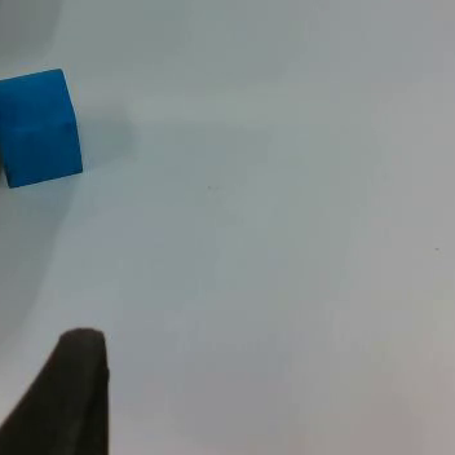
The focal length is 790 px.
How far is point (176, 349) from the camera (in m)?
0.42
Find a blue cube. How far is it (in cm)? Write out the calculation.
Location: (35, 126)
Opposite edges: (25, 76), (46, 180)
Apparent size = sqrt((46 - 25)^2 + (180 - 76)^2) = 106 px
True size ≈ 6.7 cm
Distance from the camera = focal length * true size / apparent size = 790 * 6.7 / 106 = 49.9 cm
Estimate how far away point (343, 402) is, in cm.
40.2
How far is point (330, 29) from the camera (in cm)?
58.9
